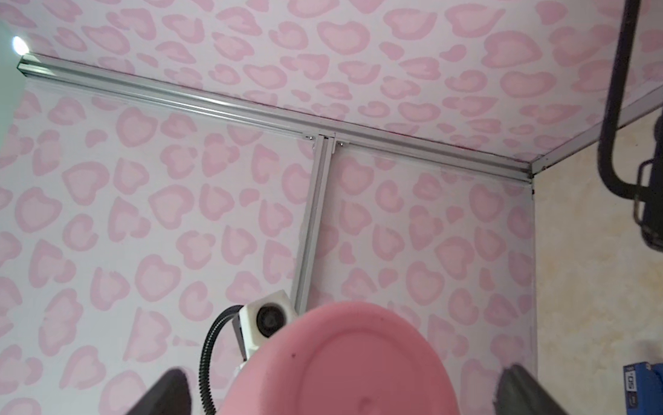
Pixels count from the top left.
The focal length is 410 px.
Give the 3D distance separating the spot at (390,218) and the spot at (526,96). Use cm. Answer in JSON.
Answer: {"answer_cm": 30.8}
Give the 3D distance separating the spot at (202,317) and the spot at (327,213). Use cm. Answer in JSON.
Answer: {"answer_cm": 26.4}
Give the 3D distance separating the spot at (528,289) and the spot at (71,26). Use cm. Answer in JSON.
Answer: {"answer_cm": 89.1}
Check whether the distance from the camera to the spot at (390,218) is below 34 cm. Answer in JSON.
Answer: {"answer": false}
